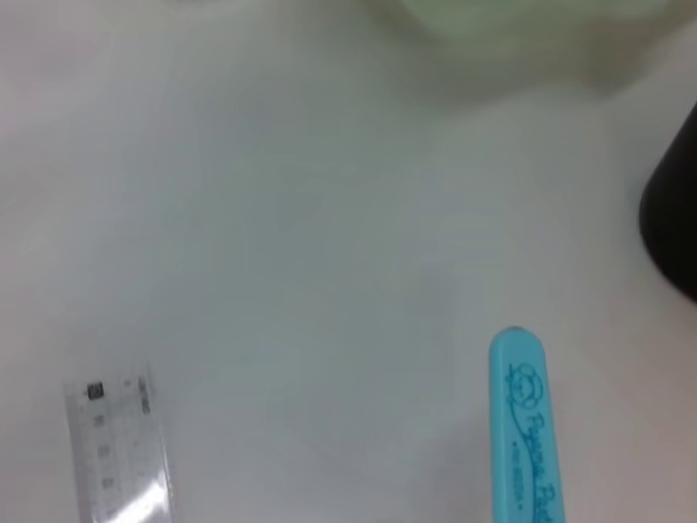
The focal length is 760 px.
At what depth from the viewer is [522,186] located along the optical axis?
317 mm

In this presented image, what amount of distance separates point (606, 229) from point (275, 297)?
0.134m

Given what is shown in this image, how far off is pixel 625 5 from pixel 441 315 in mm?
167

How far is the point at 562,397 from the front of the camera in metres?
0.276

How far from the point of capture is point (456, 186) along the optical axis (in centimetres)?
31.7

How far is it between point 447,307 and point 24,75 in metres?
0.217

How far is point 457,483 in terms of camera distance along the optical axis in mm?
262

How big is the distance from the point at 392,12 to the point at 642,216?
14.6 cm

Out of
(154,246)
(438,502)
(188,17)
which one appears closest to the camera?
(438,502)

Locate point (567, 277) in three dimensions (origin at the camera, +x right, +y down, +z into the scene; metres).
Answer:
(0.085, 0.006, 0.297)

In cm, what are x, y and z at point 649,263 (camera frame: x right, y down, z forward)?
(11.7, 0.1, 29.9)

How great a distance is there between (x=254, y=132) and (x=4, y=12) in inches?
5.54

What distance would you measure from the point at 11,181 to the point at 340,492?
7.38 inches

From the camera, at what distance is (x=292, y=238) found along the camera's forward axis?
30.7cm

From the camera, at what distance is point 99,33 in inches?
14.08

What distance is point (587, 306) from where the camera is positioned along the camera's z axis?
0.957 ft

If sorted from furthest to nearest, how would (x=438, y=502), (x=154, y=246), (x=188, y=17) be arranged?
(x=188, y=17) → (x=154, y=246) → (x=438, y=502)

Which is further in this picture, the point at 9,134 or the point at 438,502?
the point at 9,134

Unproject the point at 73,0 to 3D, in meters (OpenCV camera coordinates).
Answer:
(-0.131, -0.124, 0.367)

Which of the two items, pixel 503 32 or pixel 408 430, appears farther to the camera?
pixel 503 32

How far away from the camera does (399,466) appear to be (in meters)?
0.265

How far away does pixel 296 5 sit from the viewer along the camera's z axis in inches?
14.31
